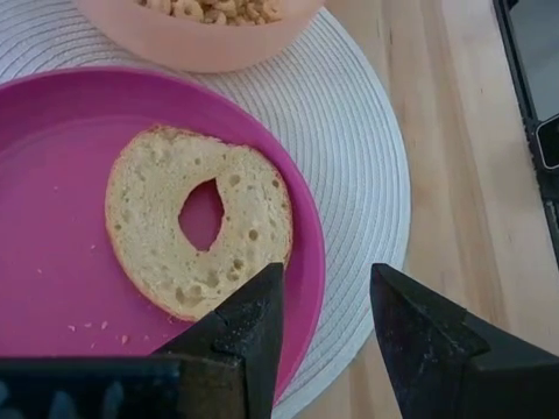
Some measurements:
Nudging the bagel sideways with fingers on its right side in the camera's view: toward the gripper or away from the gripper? Away from the gripper.
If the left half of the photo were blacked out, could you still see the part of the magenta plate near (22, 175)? No.
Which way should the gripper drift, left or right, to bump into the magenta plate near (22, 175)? Left.
